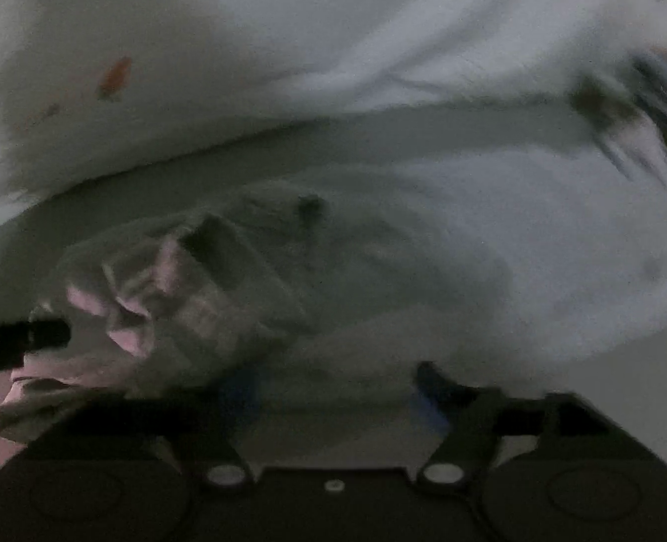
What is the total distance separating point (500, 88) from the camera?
1.499 ft

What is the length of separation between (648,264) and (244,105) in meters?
0.480

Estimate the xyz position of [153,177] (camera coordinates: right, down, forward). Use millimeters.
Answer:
(-250, -130, 459)

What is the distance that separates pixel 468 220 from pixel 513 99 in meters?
0.304

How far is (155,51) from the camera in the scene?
35.4 centimetres

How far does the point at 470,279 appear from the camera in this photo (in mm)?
263

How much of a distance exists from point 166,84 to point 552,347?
0.489m

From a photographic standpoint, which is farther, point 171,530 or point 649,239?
point 649,239

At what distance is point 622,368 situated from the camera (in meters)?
0.184

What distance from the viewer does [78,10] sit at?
29.4cm

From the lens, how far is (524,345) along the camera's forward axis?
8.56 inches

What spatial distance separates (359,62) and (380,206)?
219 mm

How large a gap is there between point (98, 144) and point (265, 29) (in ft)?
0.977

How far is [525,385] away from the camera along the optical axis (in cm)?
19.3

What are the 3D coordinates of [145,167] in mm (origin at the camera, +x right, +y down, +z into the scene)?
(-279, -154, 485)

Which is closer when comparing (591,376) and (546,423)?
(546,423)

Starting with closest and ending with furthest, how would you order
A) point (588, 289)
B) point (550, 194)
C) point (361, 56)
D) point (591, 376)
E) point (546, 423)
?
point (546, 423), point (591, 376), point (588, 289), point (550, 194), point (361, 56)

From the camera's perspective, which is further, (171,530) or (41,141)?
(41,141)

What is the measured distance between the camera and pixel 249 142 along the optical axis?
46.7 cm

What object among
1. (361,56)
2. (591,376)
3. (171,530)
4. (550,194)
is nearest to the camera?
(171,530)

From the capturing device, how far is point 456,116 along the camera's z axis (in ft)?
1.433

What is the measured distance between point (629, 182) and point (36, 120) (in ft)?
2.648

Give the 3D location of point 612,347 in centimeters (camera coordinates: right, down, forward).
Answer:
(19.1, 5.2, 19.7)
